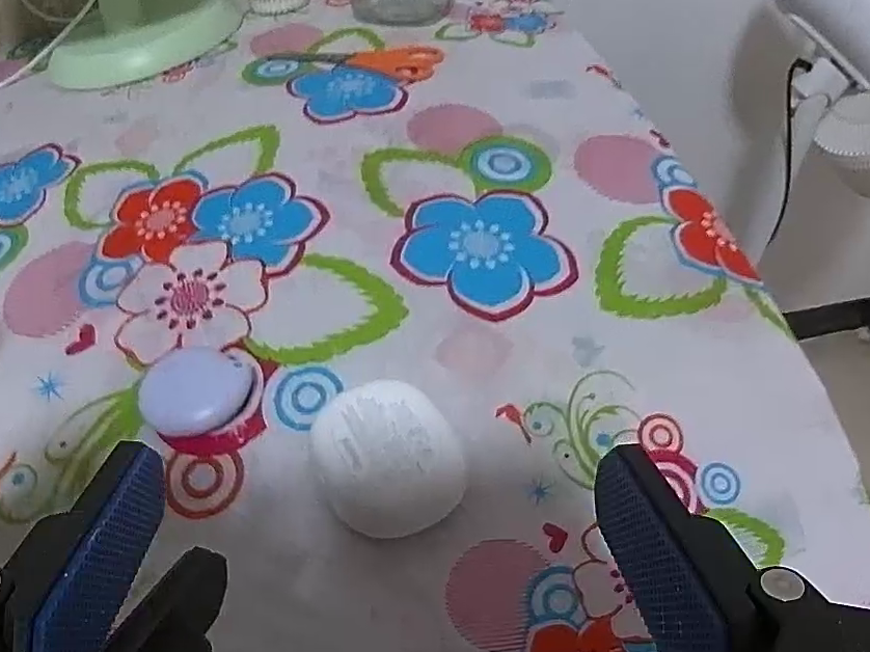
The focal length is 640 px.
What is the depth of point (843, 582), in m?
0.154
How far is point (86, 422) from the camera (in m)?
0.229
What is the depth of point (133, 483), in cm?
9.9
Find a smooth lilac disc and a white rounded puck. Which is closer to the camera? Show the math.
Smooth lilac disc: at (195, 390), depth: about 22.5 cm
White rounded puck: at (388, 459), depth: about 18.8 cm
Depths: 18.8 < 22.5
Answer: white rounded puck
